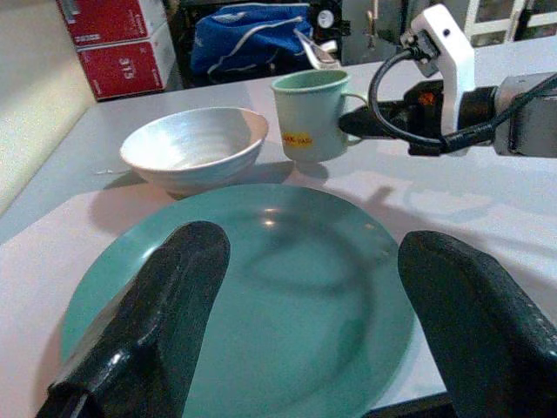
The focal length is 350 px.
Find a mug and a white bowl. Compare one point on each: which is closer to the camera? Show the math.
Mug: pixel (310, 97), depth ≈ 32.3 cm
White bowl: pixel (192, 151), depth ≈ 42.8 cm
Depths: 32.3 < 42.8
Closer to the camera: mug
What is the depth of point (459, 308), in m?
0.072
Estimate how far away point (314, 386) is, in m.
0.195
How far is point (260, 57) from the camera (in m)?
0.807
